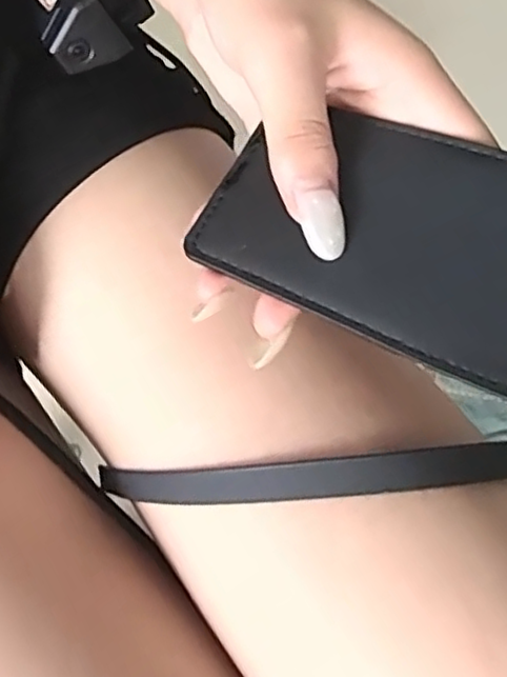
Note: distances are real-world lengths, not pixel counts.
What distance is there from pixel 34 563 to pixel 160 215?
0.134 m

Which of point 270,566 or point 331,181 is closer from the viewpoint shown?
point 331,181

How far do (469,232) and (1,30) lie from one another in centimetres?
24.8

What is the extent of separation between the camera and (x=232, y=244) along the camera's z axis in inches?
7.73

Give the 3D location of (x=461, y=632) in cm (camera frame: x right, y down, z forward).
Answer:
(4.9, 6.9, 18.9)

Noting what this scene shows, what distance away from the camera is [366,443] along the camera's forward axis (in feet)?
0.705

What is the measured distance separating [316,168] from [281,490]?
0.098 metres

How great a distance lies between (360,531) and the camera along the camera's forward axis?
20.5 centimetres

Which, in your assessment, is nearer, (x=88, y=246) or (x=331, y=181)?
(x=331, y=181)

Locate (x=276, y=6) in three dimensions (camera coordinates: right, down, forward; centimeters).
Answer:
(0.6, -9.2, 18.1)

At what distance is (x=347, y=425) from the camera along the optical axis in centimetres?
21.8

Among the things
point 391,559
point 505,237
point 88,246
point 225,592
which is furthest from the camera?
point 88,246

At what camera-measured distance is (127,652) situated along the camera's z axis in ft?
0.755

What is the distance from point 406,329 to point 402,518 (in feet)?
0.181

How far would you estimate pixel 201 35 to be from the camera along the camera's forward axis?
0.226m

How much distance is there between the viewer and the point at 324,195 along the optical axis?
0.607ft

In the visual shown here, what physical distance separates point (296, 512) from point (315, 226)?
0.086 meters

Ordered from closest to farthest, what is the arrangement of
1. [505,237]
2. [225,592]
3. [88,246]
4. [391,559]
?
[505,237] → [391,559] → [225,592] → [88,246]

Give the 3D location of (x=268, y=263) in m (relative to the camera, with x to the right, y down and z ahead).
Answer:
(0.004, -0.021, 0.192)

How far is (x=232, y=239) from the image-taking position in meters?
0.197

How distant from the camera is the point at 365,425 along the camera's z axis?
0.714 ft

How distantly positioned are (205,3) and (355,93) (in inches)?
2.16
